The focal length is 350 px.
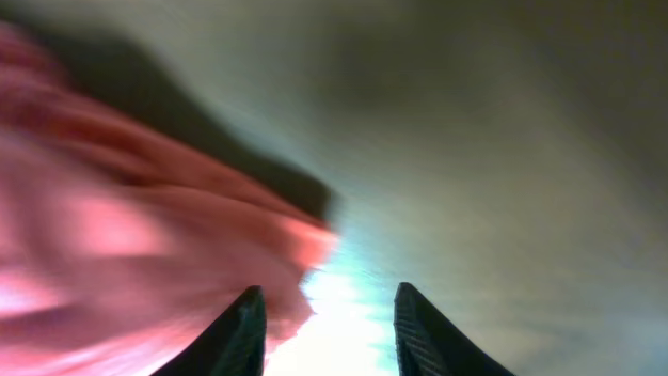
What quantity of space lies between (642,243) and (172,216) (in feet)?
0.763

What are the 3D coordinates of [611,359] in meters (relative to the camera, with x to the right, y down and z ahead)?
(0.150, 0.092, 0.189)

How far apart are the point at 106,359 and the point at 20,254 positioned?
0.061m

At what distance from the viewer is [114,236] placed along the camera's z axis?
0.154 metres

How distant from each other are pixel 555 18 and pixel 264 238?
0.552ft

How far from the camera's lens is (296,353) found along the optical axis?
18.2cm

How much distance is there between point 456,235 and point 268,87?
0.381ft

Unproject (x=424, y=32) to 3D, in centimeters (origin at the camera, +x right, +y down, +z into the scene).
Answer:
(4.1, -7.1, 15.7)

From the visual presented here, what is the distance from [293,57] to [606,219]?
174mm

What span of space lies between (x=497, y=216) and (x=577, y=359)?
0.309ft

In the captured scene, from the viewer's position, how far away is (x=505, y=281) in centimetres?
17.9

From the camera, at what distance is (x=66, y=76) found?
0.155m

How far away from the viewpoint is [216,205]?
0.159 meters

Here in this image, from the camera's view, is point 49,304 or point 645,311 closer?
point 49,304

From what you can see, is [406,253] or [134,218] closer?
[134,218]

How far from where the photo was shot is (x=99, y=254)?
0.509 feet

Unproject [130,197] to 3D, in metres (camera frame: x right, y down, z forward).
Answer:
(-0.091, 0.004, 0.153)

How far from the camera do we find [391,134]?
16.4cm

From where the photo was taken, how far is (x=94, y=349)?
0.526ft

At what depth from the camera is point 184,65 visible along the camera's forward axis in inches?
6.13
